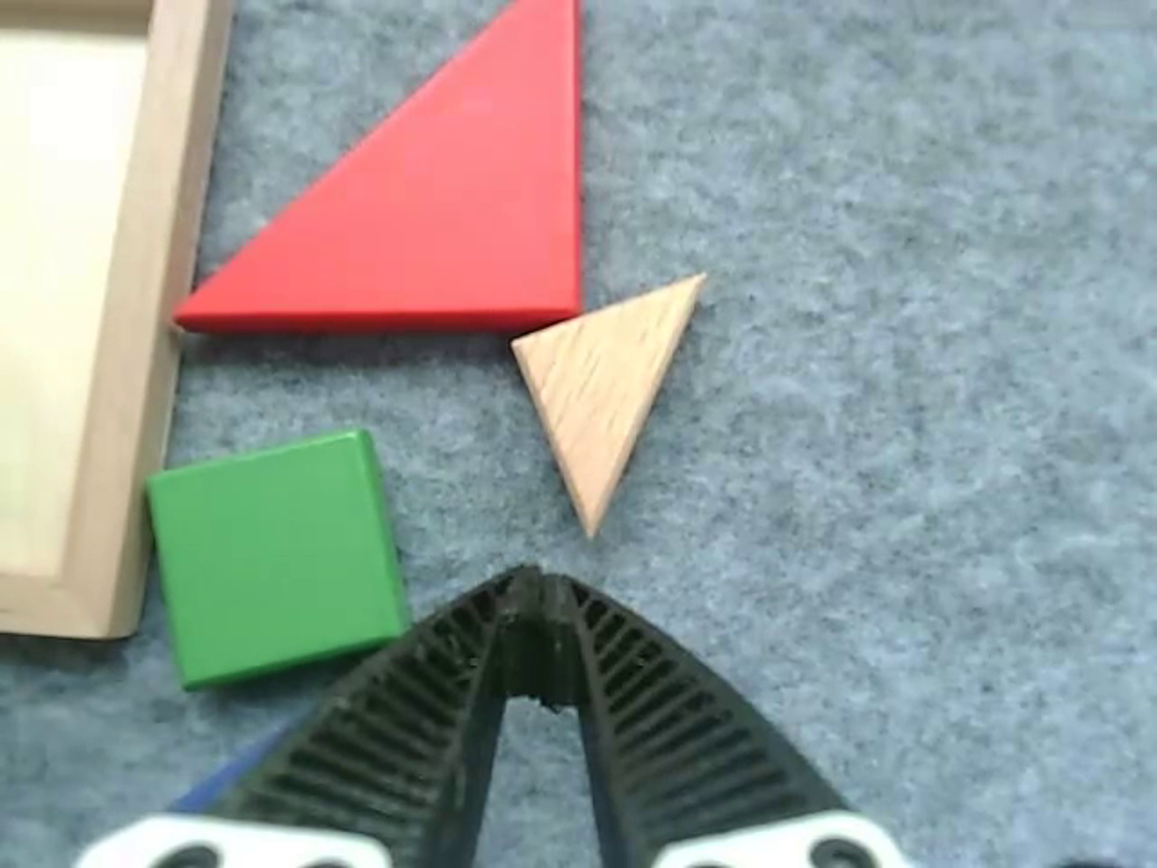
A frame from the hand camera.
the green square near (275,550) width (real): 3.6 cm
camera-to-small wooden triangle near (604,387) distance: 13.1 cm
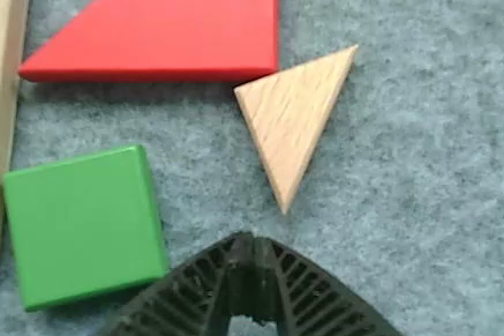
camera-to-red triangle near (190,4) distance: 13.7 cm
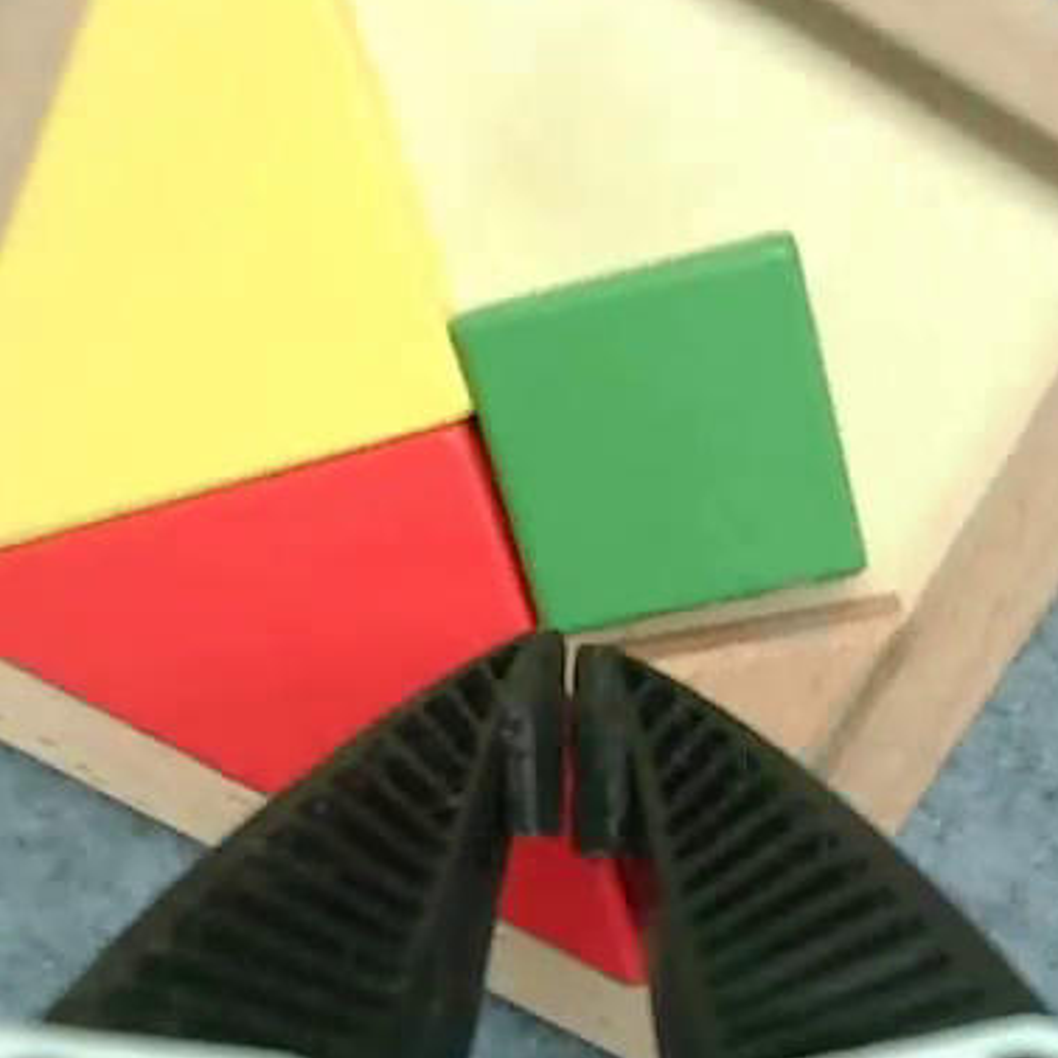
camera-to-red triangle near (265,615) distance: 13.6 cm
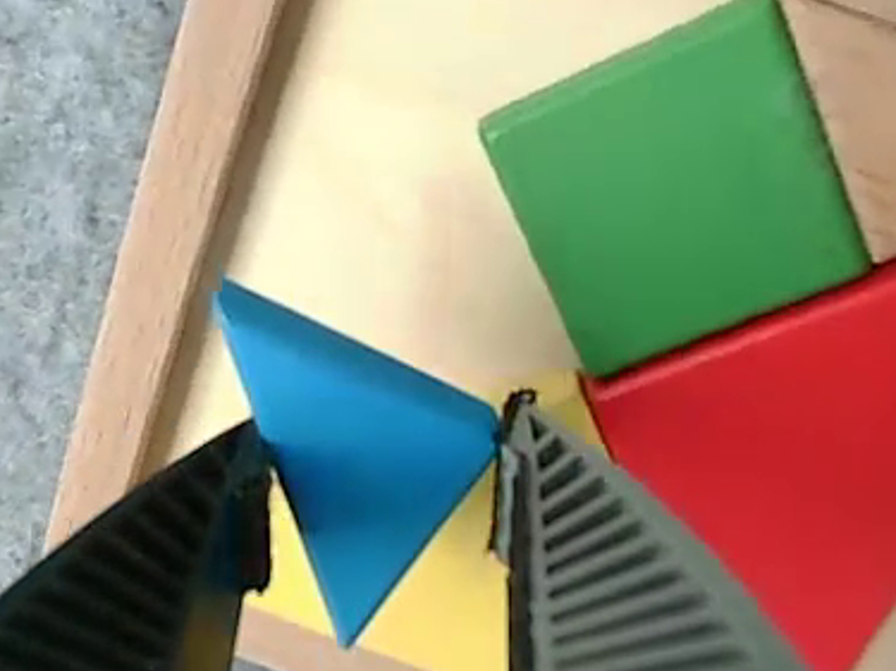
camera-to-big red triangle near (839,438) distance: 13.5 cm
